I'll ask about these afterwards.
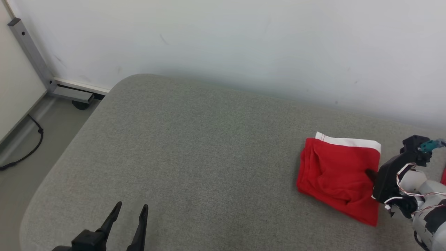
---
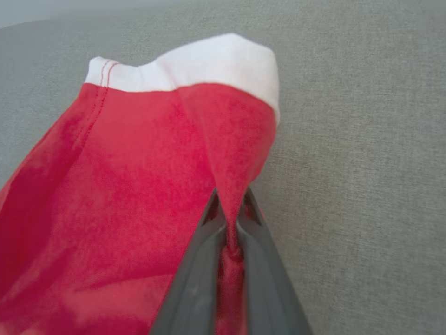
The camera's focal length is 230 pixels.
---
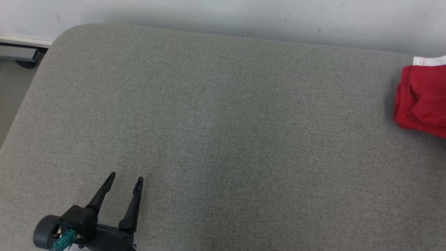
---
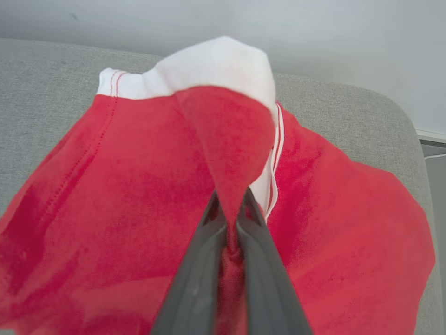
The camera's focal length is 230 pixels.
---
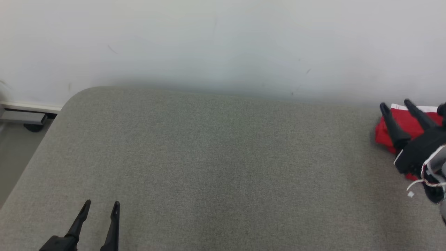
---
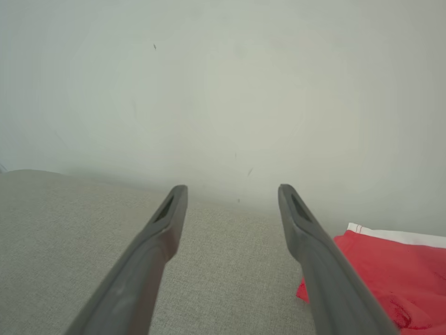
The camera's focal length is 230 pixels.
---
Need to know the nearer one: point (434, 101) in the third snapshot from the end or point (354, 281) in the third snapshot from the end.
It looks like point (354, 281) in the third snapshot from the end is nearer.
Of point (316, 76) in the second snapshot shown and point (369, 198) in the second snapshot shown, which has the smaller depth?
It looks like point (369, 198) in the second snapshot shown is nearer.
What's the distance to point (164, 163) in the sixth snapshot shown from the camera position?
Looks like 56.9 cm.
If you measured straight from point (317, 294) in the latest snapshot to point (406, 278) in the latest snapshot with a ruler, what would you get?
Just about 22.7 cm.
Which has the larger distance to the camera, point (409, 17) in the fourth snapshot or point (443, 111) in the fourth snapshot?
Looks like point (443, 111) in the fourth snapshot.
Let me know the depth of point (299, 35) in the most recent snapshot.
32.7 cm or so.
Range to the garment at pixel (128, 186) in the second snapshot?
Its depth is about 17.3 cm.
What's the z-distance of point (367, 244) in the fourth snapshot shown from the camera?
Somewhere near 21.7 cm.
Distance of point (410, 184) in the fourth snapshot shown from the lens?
The camera is 26.5 cm from point (410, 184) in the fourth snapshot shown.
